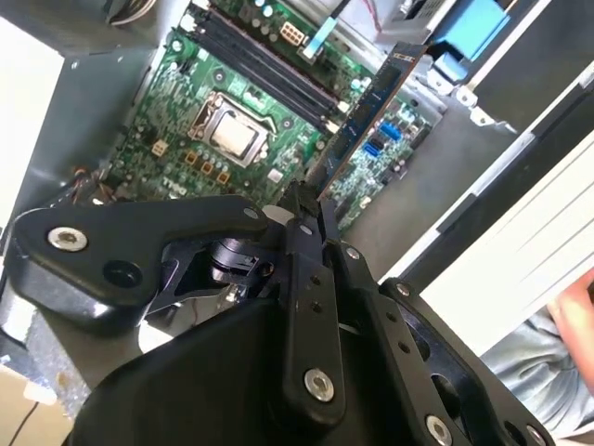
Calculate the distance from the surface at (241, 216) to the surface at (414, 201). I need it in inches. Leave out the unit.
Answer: 9.8
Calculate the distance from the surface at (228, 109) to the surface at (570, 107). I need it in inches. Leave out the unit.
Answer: 10.4
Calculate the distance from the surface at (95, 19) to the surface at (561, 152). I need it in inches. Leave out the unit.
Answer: 13.6
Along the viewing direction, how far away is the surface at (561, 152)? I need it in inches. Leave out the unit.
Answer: 8.2
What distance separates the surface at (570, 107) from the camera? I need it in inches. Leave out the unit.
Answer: 7.9
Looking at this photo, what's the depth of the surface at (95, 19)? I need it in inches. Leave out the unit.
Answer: 11.4
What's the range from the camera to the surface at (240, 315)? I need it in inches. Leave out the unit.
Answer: 3.2
